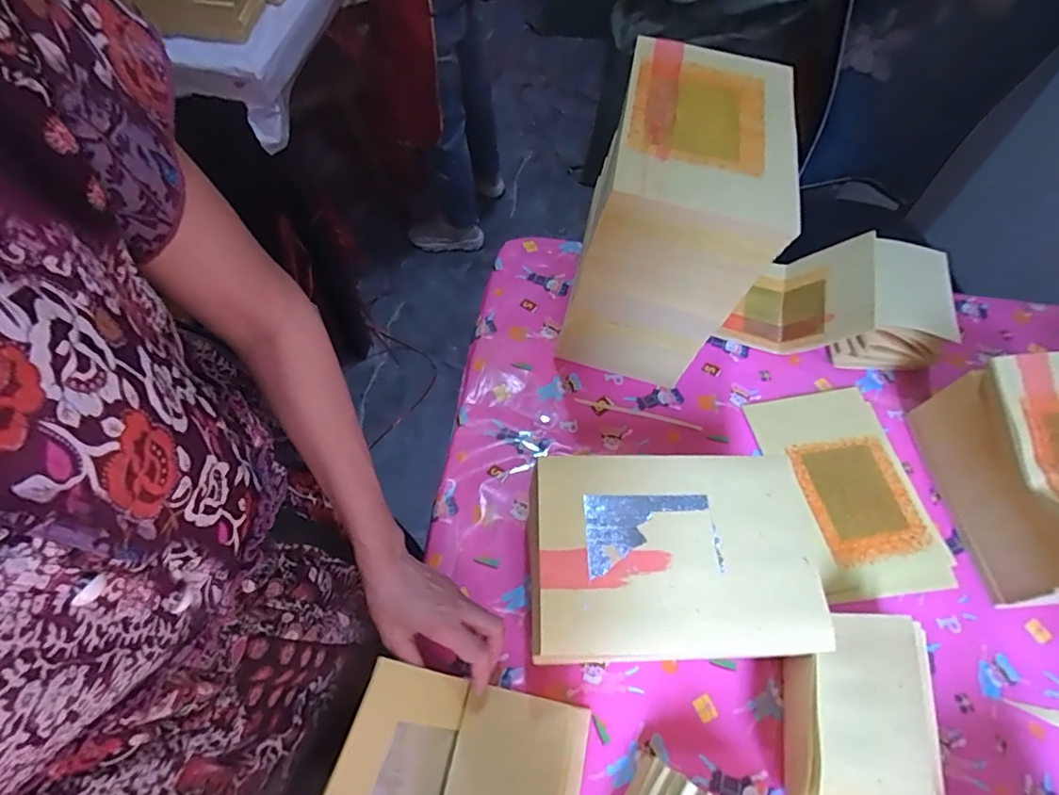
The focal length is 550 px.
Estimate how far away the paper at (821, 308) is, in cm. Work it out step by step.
Edge pixels: (748, 291), (960, 339)
Real span ≈ 28.7 cm
Span in the image = sqrt((960 - 748)^2 + (339 - 291)^2) = 217 px
Depth = focal length * real span / span in the image = 550 * 28.7 / 217 = 72.7 cm
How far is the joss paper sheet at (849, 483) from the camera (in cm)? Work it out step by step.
Edge pixels: (806, 395), (898, 596)
Real span ≈ 26.0 cm
Span in the image = sqrt((898 - 806)^2 + (596 - 395)^2) = 221 px
Depth = focal length * real span / span in the image = 550 * 26.0 / 221 = 64.7 cm
